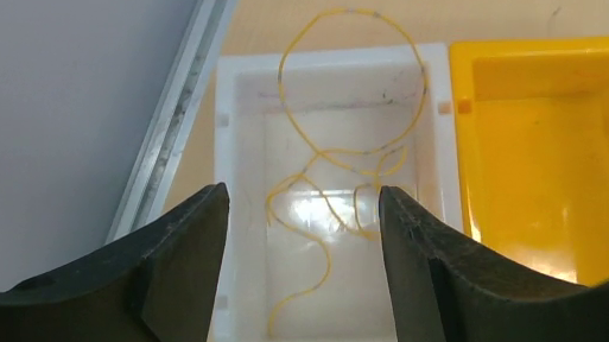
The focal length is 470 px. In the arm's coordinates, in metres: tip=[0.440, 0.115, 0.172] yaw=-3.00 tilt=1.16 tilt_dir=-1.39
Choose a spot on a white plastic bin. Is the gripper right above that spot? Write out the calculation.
White plastic bin: at (353, 97)
Spot straight below the gripper: (334, 231)
Gap right in the picture ≈ 0.015 m
Gap up in the picture ≈ 0.079 m
Picture right, in the arm's axes = (cos(yaw), sin(yaw)) = (cos(-3.00), sin(-3.00)) = (-0.990, -0.141)
Picture up, in the arm's axes = (-sin(yaw), cos(yaw)) = (0.141, -0.990)
Move = gap right × picture right + gap up × picture up = 0.015 × (-0.990, -0.141) + 0.079 × (0.141, -0.990) = (-0.004, -0.080) m
New position = tip + move = (0.440, 0.115) + (-0.004, -0.080) = (0.436, 0.035) m
Distance to move = √((-0.004)² + (-0.080)²) = 0.080 m
Lined up (within 0.02 m)? 0.080 ≥ 0.02, so no
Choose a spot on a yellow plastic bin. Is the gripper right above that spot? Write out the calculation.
Yellow plastic bin: at (576, 151)
Spot straight below the gripper: (334, 231)
Gap right in the picture ≈ 0.154 m
Gap up in the picture ≈ 0.046 m
Picture right, in the arm's axes = (cos(yaw), sin(yaw)) = (cos(-3.00), sin(-3.00)) = (-0.990, -0.141)
Picture up, in the arm's axes = (-sin(yaw), cos(yaw)) = (0.141, -0.990)
Move = gap right × picture right + gap up × picture up = 0.154 × (-0.990, -0.141) + 0.046 × (0.141, -0.990) = (-0.146, -0.067) m
New position = tip + move = (0.440, 0.115) + (-0.146, -0.067) = (0.294, 0.048) m
Distance to move = √((-0.146)² + (-0.067)²) = 0.161 m
Lined up (within 0.02 m)? 0.161 ≥ 0.02, so no
